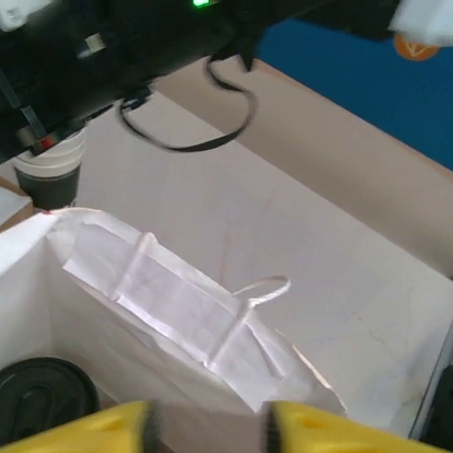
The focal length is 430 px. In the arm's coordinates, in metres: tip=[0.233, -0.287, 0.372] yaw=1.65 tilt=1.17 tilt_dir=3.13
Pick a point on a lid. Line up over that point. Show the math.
Lid: pixel (33, 399)
Where the gripper would land: below the picture
Error right in the picture ≈ -0.079 m
Error up in the picture ≈ 0.089 m
Picture right, in the arm's axes = (cos(yaw), sin(yaw)) = (cos(1.65), sin(1.65)) = (-0.079, 0.997)
Picture up, in the arm's axes = (-sin(yaw), cos(yaw)) = (-0.997, -0.079)
Move = error right * picture right + error up * picture up = -0.079 * (-0.079, 0.997) + 0.089 * (-0.997, -0.079) = (-0.082, -0.086) m
New position = tip + move = (0.233, -0.287) + (-0.082, -0.086) = (0.151, -0.373) m
Length of the move = sqrt((-0.082)^2 + (-0.086)^2) = 0.119 m
Lined up to begin with (within 0.02 m)? 0.119 >= 0.02, so no
